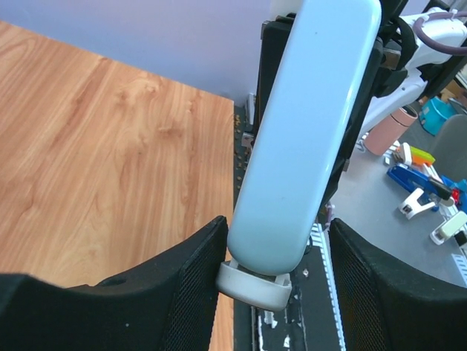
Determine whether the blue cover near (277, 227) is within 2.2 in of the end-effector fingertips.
yes

